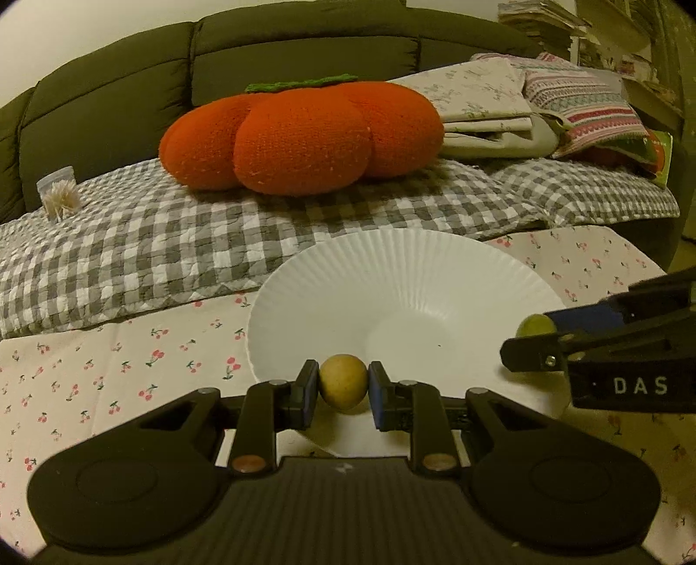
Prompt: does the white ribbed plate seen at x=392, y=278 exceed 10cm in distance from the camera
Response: yes

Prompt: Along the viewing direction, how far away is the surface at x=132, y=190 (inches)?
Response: roughly 15.5in

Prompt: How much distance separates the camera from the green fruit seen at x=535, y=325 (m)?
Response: roughly 0.155m

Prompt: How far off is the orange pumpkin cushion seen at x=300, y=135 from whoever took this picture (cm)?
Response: roughly 25.0cm

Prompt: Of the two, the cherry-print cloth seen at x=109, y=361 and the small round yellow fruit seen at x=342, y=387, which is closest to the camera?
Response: the small round yellow fruit

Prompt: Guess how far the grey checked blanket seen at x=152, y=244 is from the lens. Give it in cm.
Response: roughly 26.4cm

